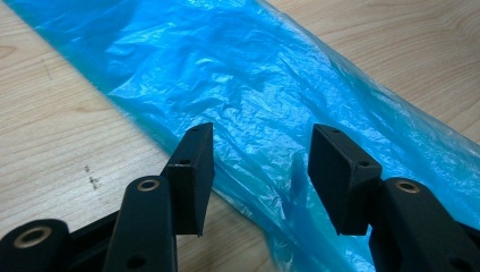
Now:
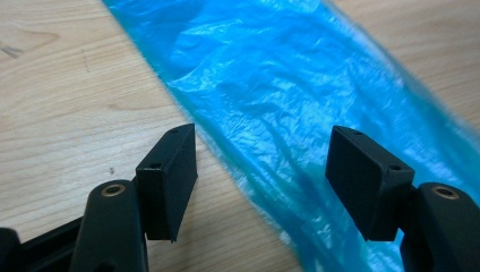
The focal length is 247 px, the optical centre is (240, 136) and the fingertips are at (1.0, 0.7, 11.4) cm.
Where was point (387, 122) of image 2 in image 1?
[322, 99]
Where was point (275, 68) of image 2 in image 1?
[212, 64]
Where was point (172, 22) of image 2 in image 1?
[103, 33]
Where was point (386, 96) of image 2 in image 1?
[317, 74]
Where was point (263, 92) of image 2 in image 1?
[203, 89]
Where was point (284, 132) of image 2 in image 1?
[227, 123]
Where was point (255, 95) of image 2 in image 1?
[196, 94]
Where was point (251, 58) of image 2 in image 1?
[188, 58]
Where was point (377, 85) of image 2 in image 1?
[308, 66]
